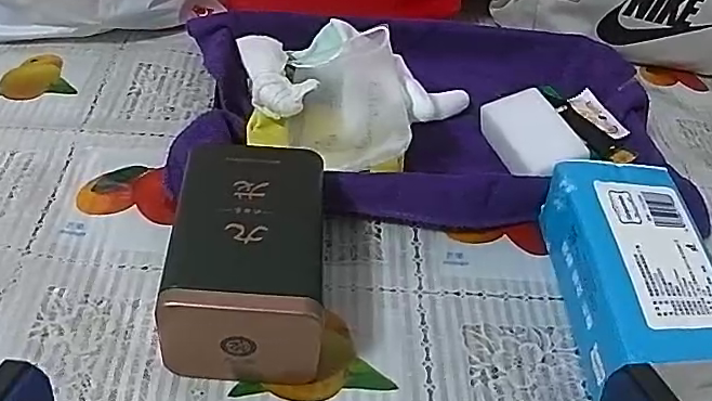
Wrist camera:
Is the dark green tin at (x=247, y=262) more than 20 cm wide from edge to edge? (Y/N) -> N
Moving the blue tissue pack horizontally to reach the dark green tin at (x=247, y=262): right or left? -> Left
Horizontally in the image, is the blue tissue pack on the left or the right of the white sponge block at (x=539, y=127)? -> Right
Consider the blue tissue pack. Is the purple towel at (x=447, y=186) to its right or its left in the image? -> Left
